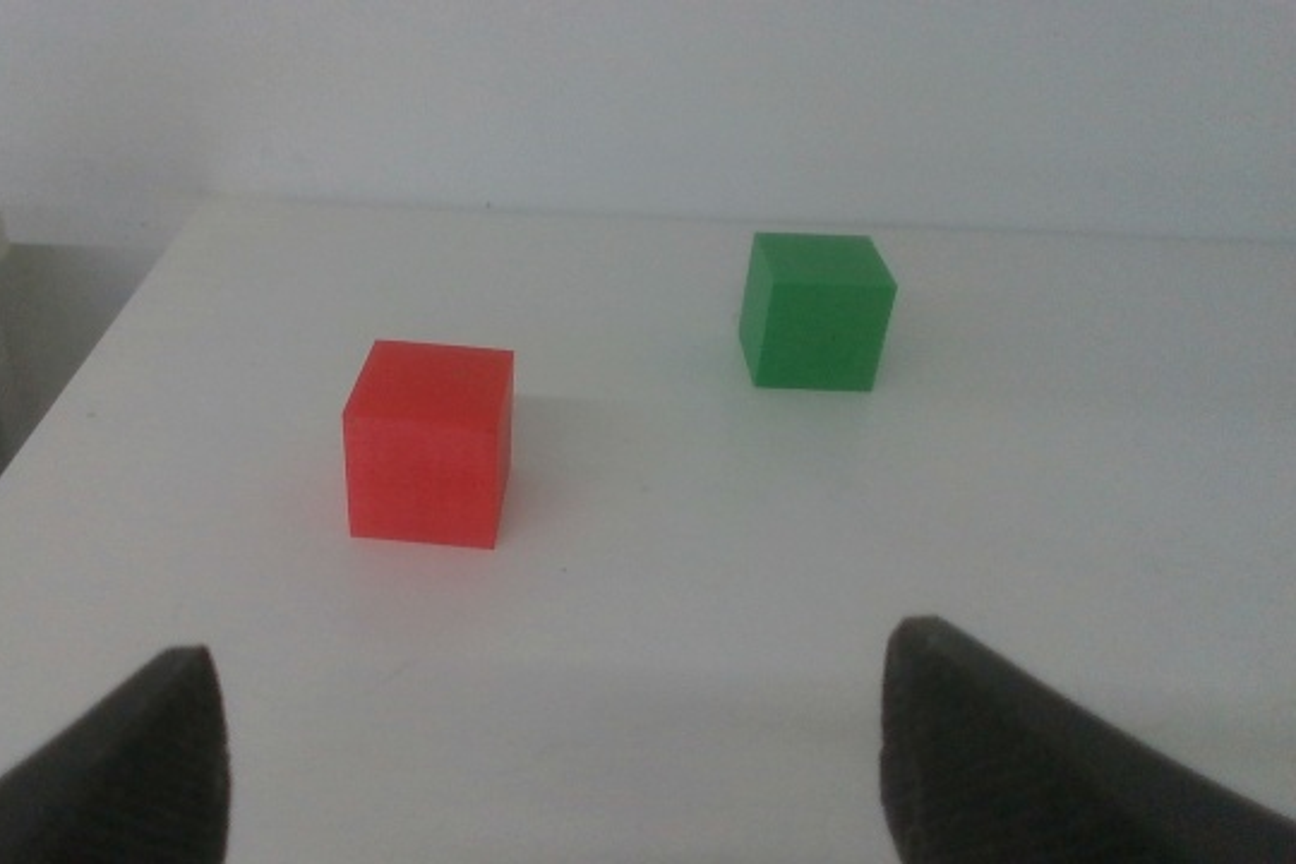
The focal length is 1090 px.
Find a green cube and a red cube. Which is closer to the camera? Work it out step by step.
Green cube: pixel (814, 306), depth ≈ 45.4 cm
Red cube: pixel (428, 442), depth ≈ 35.7 cm
Comparison: 35.7 < 45.4
Closer to the camera: red cube
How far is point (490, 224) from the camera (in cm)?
63.3
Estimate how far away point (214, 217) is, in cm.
63.1
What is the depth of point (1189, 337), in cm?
53.9
